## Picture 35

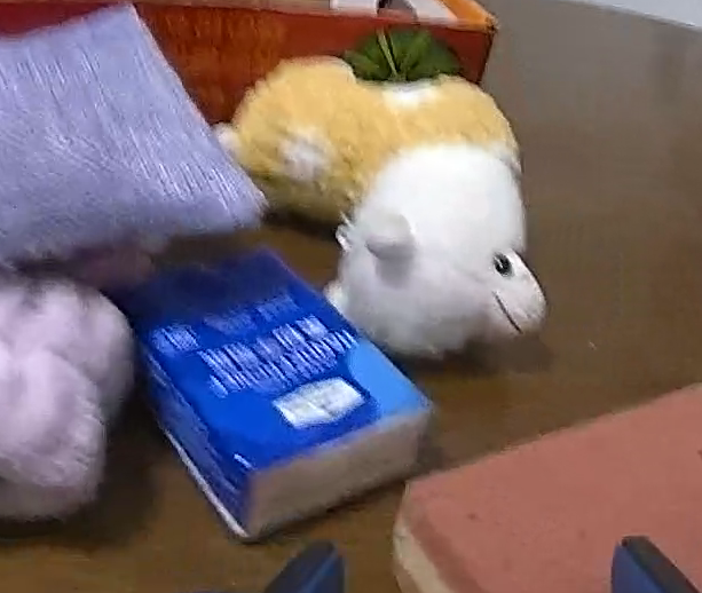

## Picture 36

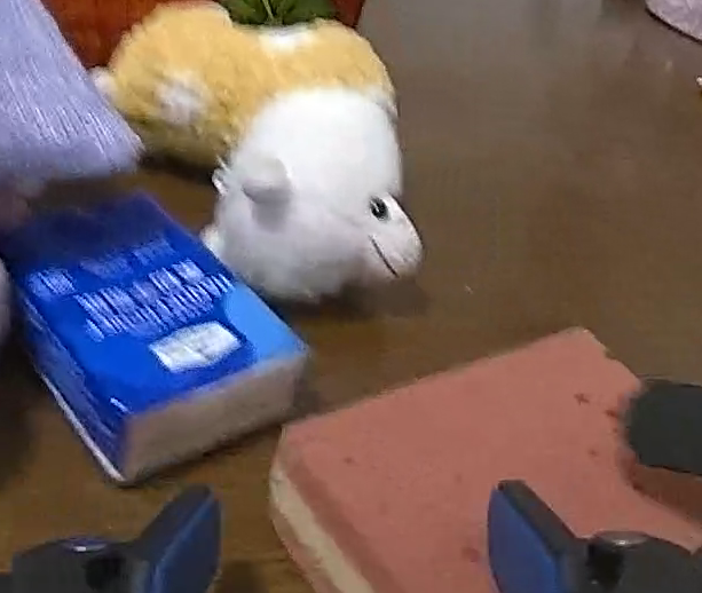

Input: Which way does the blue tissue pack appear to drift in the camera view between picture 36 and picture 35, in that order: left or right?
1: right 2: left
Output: 1
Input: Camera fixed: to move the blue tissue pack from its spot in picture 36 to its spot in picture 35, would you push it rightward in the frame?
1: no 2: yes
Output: 2
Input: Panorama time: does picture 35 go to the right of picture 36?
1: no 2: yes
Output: 1
